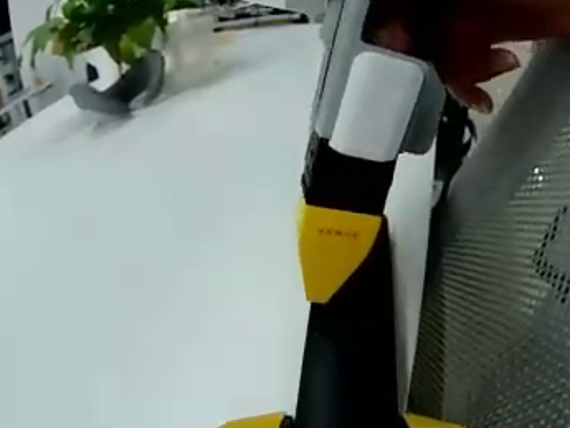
1. How far away does the long black remote at 346,379 sit from the point where this was shot, in millimetres? Answer in a sentence.
The long black remote at 346,379 sits about 111 mm away.
2. What depth would a depth sensor at the camera report for the white table at 68,296, in millimetres? Answer in a sentence.
It's roughly 194 mm from the lens.
3. Which lies at a shorter distance from the camera: the spot at 471,9 or the potted plant at 118,7? Tell me briefly.
Closer: the spot at 471,9
4. What distance separates the spot at 308,250 from the camera, in millimetres? Tell me briefly.
Depth: 117 mm.
5. Which object lies further away from the lens, the spot at 164,326 or the spot at 311,422? Answer in a sentence.
The spot at 164,326 is more distant.
6. Need depth of the spot at 395,20 from the camera. In millimetres, please. Tell me briefly.
Maybe 80 mm.
7. Order the spot at 261,311 and the spot at 466,47 by distance to the camera: which is closest? Answer in a sentence.
The spot at 466,47 is nearer the lens.
